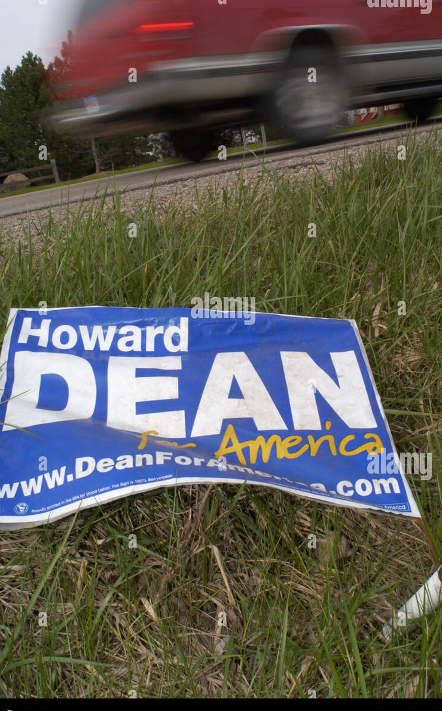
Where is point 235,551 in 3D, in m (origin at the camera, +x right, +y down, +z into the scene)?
(0.04, 0.58, 1.79)

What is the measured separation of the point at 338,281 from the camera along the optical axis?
8.47 ft

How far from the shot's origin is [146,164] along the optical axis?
21.5 ft

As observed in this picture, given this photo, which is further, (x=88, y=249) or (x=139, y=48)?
(x=139, y=48)

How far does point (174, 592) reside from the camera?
5.52 feet

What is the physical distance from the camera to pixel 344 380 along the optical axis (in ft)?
6.93

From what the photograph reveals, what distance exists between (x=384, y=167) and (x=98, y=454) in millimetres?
2531

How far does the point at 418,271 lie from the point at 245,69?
2.83 m

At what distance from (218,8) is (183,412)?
12.5ft

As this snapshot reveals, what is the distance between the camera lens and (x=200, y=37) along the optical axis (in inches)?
176

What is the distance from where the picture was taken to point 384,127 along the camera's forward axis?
697 centimetres

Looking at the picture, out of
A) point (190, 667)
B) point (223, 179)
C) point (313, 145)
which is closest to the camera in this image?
point (190, 667)

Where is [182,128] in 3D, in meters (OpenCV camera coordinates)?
(-0.31, -1.84, 4.77)

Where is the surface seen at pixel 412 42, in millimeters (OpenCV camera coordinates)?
(1894, -3085, 5769)

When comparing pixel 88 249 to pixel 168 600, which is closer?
pixel 168 600

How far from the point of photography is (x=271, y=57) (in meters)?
4.77

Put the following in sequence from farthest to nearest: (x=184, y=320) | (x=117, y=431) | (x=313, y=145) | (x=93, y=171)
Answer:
(x=93, y=171)
(x=313, y=145)
(x=184, y=320)
(x=117, y=431)

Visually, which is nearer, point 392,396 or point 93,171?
point 392,396

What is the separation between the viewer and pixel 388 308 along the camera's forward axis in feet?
8.28

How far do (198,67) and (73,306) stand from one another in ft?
9.63

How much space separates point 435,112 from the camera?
7639 mm

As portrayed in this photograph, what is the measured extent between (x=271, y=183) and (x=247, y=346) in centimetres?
148

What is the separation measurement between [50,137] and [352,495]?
3691 cm
